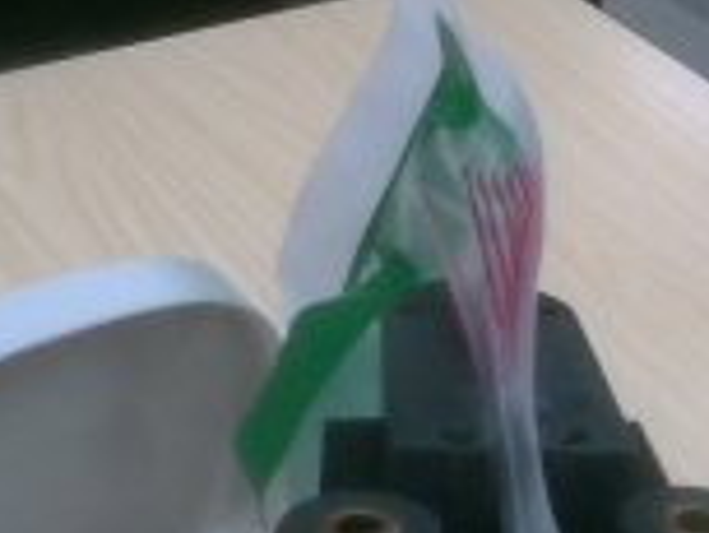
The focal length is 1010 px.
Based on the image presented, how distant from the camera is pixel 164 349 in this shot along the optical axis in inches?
5.56

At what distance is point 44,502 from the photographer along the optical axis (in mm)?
148

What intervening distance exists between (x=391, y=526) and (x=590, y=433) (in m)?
0.021

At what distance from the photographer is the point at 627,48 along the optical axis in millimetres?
577

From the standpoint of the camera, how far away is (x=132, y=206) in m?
0.424

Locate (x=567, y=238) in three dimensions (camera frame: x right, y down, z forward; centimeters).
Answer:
(9.4, -1.2, 44.2)

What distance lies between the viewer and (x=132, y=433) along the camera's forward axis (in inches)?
5.88

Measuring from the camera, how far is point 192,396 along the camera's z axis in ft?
0.493

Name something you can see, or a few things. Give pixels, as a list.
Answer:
- film [498,410]

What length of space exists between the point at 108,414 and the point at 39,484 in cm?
1.5

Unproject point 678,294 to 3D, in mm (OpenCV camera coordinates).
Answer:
(137, 12, 423)

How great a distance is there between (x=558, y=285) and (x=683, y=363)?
60 mm

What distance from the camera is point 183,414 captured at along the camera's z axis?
153 millimetres

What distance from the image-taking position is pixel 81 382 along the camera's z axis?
0.445 ft
